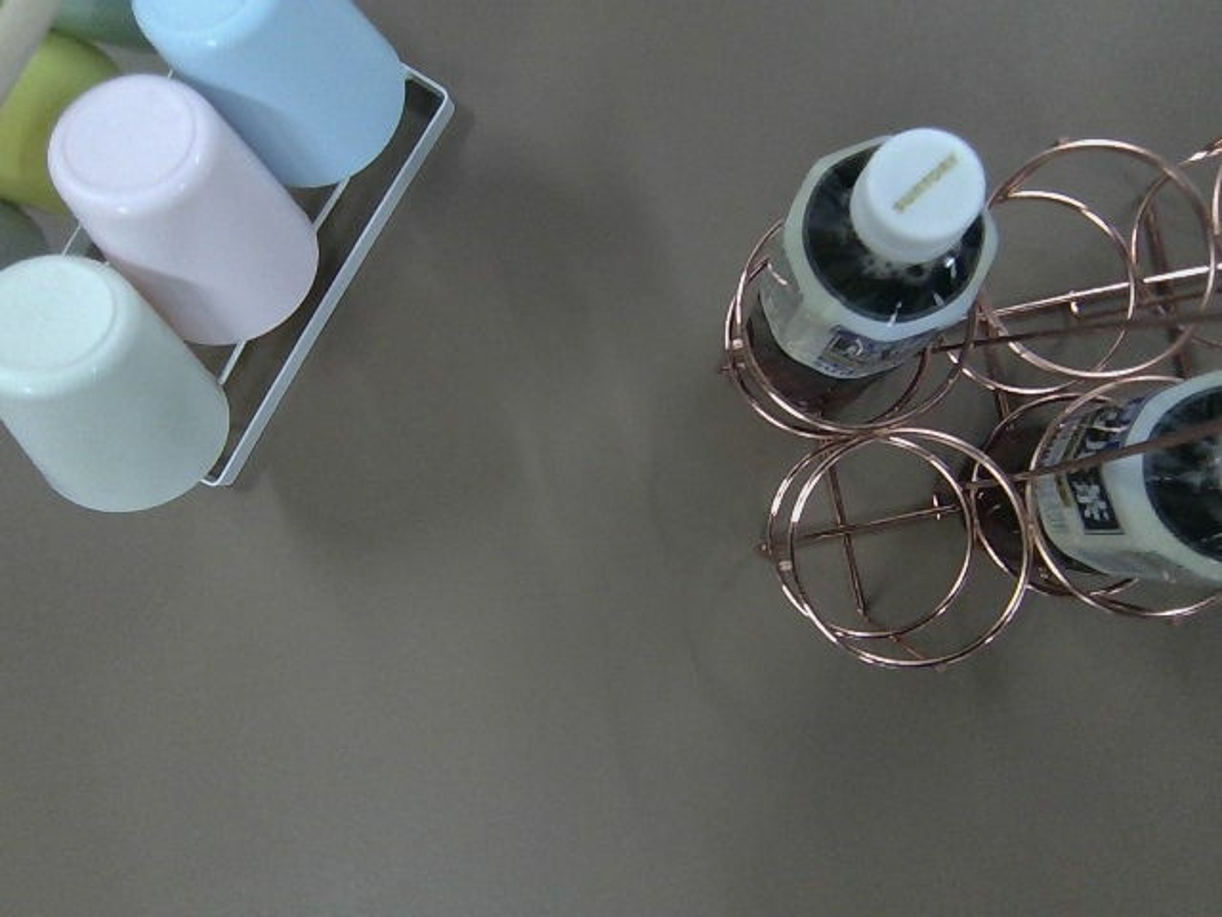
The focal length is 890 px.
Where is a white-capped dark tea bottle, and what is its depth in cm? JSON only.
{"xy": [886, 239], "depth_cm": 27.3}
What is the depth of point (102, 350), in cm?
30.1
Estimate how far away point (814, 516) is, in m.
0.465
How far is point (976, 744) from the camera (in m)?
0.454
